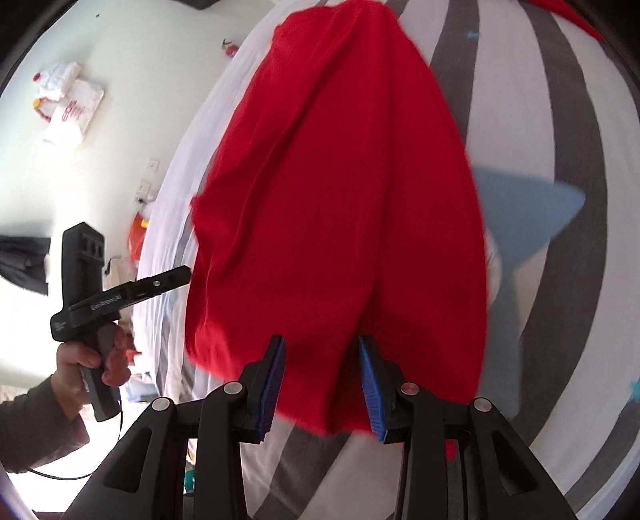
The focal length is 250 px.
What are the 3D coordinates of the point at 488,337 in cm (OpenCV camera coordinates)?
(8.0, 2.9, 9.5)

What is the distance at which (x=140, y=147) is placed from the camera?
3.718 ft

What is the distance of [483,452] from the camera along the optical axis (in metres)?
0.043

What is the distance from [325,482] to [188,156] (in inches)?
21.87

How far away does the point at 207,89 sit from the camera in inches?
53.06

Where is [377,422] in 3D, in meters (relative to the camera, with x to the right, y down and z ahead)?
(0.019, 0.048, 0.069)

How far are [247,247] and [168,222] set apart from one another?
1.137ft

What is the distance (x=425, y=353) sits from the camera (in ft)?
0.337

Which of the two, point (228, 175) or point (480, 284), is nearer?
point (480, 284)

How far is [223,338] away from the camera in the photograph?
15.2 cm

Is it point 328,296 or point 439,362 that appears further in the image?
point 328,296

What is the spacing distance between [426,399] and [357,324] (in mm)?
58

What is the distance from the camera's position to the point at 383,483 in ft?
0.354

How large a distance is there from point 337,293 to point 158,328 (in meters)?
0.369

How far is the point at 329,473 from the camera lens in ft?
0.431

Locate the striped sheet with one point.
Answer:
(520,100)

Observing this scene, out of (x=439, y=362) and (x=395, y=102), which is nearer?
(x=439, y=362)

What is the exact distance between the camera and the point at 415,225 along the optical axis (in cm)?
11.6
